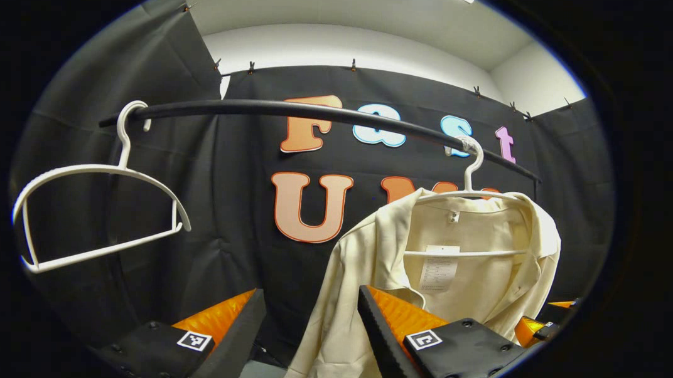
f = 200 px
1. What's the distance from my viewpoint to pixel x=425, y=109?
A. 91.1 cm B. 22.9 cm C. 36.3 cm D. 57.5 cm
A. 91.1 cm
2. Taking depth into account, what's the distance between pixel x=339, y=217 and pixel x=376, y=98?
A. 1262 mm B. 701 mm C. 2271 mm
B. 701 mm
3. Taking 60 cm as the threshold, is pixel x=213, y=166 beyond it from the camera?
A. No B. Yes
B. Yes
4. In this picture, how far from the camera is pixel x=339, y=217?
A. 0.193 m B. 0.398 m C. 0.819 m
C. 0.819 m
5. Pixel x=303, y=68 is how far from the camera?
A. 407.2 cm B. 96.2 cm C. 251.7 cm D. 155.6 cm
B. 96.2 cm
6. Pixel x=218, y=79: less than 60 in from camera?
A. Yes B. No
A. Yes
